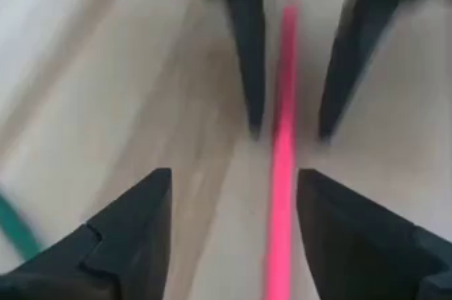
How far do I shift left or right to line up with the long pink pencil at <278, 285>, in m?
That's 0.018 m to the right.

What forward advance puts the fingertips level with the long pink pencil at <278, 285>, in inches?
0.9 in more.

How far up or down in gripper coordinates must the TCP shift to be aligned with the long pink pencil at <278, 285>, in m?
The gripper should go 0.053 m down.

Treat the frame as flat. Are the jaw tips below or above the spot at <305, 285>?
In the frame, the jaw tips are above the spot at <305, 285>.

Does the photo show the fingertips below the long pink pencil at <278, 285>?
No.

